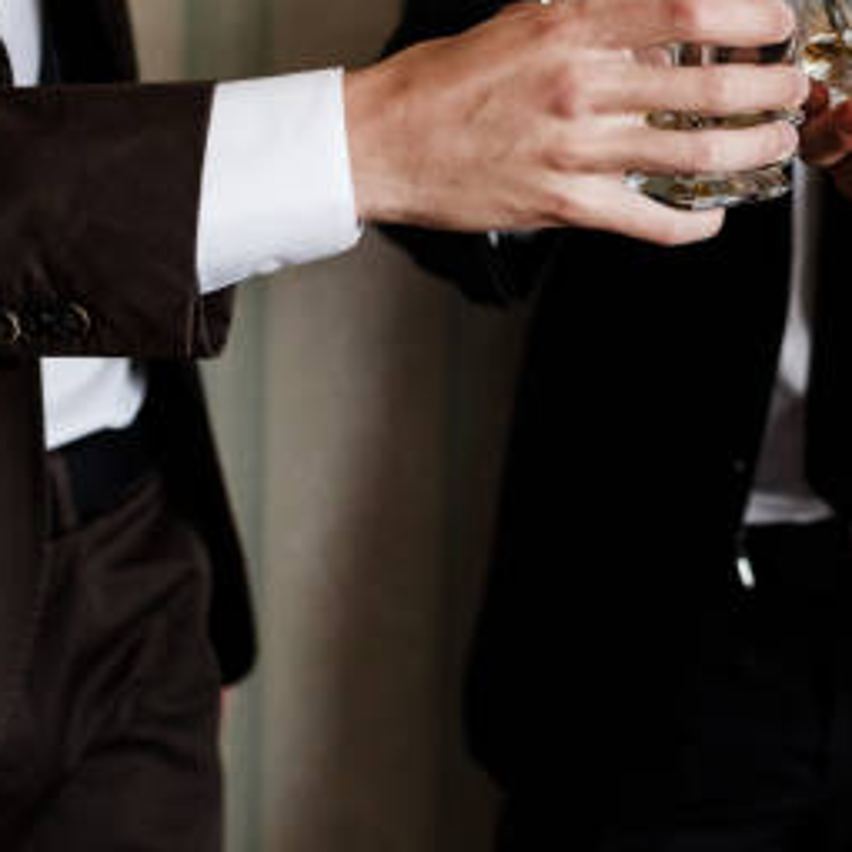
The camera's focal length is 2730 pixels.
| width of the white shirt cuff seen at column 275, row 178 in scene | 0.087 m |
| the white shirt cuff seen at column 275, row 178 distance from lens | 1.108 m |
